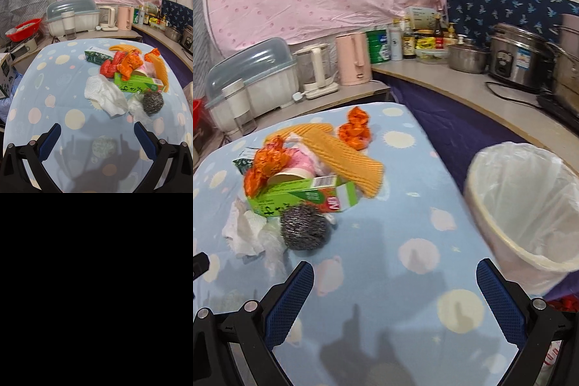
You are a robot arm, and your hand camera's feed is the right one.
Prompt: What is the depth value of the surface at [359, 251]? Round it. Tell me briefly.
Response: That's 0.23 metres.

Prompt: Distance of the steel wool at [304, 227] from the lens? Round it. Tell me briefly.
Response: Maybe 0.21 metres.

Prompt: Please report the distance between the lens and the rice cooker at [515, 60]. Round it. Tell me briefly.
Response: The rice cooker at [515, 60] sits about 0.49 metres away.

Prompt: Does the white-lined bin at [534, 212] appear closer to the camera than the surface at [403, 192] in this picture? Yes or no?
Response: No.

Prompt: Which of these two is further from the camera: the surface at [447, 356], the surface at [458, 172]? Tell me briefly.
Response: The surface at [458, 172], it's more distant.

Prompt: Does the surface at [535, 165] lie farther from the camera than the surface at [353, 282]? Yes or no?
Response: Yes.

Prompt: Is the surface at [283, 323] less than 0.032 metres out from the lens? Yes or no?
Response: No.

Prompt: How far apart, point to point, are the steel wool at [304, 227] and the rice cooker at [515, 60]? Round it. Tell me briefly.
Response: roughly 0.80 metres

